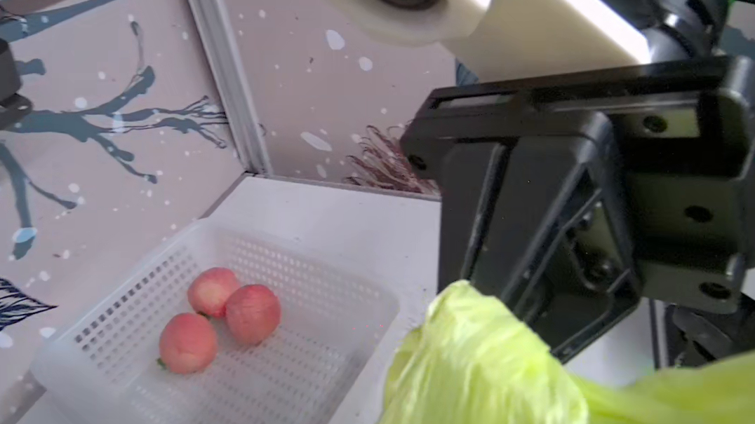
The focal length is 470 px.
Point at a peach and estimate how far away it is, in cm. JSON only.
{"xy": [189, 342], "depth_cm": 55.4}
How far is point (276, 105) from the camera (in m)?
0.905
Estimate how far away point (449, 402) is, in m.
0.095
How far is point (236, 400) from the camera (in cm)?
55.1
